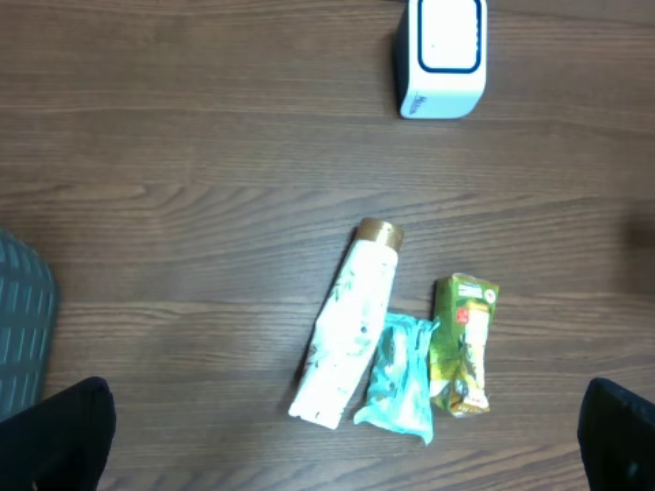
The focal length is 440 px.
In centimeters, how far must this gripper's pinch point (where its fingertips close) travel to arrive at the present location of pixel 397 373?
35.5

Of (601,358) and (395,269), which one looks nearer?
(395,269)

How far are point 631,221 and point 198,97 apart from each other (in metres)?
0.542

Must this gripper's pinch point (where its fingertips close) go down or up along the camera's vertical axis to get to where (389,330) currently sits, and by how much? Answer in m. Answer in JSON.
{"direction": "down", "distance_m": 0.053}

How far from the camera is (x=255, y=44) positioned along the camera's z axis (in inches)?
20.55

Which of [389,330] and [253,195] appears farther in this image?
[253,195]

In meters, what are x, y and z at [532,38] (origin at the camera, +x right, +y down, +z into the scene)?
(0.272, -0.274, 0.575)

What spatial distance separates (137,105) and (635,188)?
60.8 centimetres

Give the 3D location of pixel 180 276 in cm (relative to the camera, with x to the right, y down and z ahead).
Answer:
(-15.0, 3.2, 45.8)

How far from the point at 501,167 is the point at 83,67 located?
1.608ft

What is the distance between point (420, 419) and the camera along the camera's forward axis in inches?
16.79

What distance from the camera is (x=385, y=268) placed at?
0.440 metres

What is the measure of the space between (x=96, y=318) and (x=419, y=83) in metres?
0.410

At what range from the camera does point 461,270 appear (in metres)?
0.497

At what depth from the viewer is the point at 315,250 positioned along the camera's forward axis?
481 mm

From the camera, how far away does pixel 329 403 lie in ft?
1.368

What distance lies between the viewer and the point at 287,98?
513mm

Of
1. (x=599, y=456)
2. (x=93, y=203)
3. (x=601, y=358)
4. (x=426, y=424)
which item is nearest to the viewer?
(x=599, y=456)

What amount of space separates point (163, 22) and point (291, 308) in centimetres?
36.0

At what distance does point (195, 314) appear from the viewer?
0.452 m

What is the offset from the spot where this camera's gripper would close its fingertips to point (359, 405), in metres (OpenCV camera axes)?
(0.031, 0.131, 0.358)

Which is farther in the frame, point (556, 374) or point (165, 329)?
point (556, 374)

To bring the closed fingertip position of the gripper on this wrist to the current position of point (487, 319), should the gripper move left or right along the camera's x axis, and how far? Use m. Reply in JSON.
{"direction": "right", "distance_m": 0.158}

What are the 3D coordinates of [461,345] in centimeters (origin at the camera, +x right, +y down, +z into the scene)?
(13.1, 9.8, 42.7)

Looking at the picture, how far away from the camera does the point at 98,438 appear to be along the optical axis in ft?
0.303

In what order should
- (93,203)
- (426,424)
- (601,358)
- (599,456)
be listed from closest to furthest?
(599,456)
(426,424)
(93,203)
(601,358)

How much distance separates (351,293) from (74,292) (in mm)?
274
